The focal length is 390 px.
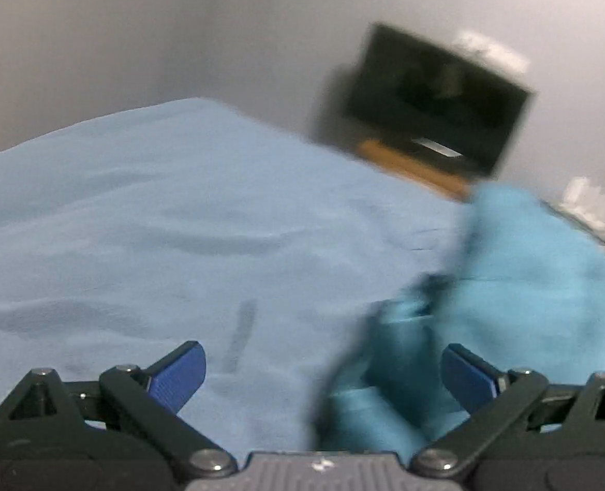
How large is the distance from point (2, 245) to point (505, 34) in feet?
7.13

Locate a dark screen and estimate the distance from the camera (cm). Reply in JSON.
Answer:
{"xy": [438, 101], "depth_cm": 169.1}

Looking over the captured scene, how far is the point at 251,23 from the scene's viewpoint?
1.96 m

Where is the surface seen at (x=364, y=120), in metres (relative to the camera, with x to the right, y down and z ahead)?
(0.299, -0.618, 1.828)

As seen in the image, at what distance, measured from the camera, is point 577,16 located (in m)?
1.41

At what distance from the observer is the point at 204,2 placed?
197.6 centimetres

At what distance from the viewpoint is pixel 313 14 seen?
185.2cm

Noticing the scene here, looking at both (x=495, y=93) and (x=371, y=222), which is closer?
(x=371, y=222)

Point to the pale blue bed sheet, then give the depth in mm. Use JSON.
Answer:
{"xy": [117, 241], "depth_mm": 409}

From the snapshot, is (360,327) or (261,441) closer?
(261,441)

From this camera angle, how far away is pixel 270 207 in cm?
58.8

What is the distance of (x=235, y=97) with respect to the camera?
214.5 centimetres

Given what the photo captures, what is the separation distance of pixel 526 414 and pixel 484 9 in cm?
216.7

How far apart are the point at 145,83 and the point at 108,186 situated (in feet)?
6.18

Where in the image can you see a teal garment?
[510, 282]

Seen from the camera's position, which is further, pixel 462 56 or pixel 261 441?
pixel 462 56

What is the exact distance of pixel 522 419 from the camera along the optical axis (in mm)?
70

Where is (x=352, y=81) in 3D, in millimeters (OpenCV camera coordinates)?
(240, -803, 1769)

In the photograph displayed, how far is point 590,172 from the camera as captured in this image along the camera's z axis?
168.6cm

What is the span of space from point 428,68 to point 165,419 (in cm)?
190.8
